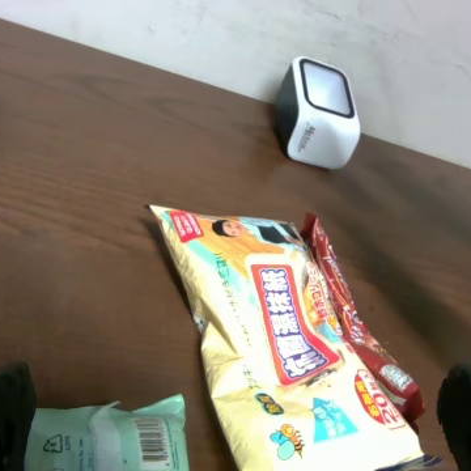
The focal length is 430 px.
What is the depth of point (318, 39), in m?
0.56
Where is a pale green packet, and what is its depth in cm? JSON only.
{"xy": [84, 438], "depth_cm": 19.0}
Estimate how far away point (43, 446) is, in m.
0.18
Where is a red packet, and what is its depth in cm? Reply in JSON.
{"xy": [398, 385], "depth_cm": 27.6}
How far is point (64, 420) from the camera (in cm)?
19.9
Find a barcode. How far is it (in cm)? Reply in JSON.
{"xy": [151, 427], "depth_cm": 20.7}
